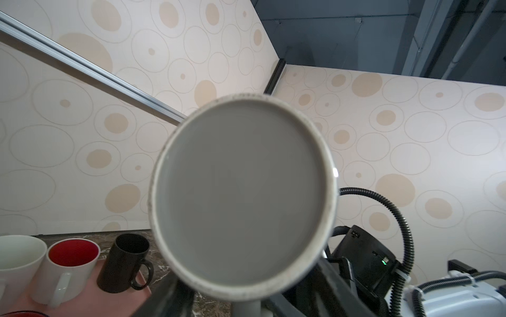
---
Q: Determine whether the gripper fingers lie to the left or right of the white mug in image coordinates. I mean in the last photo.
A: right
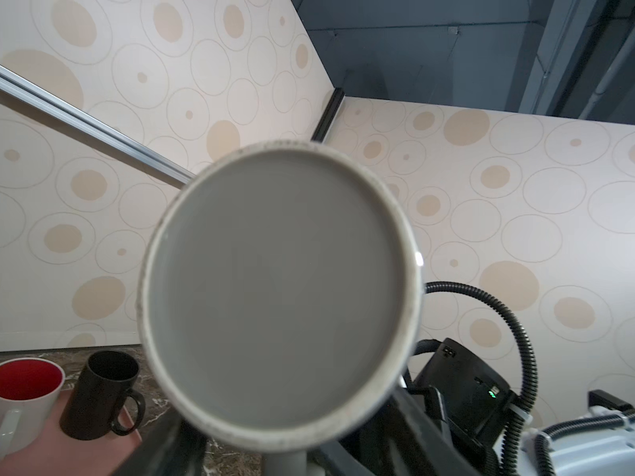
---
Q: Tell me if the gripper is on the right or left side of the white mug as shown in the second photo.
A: right
